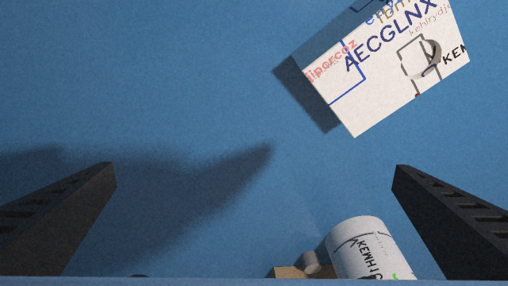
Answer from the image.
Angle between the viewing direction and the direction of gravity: 37°
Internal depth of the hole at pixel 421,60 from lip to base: 0.004 metres
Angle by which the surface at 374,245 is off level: 90°
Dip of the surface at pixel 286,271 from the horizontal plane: 89°
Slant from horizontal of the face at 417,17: 0°
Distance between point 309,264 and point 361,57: 0.176 metres
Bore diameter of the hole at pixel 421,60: 0.020 metres
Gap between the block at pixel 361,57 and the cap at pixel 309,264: 0.129 metres
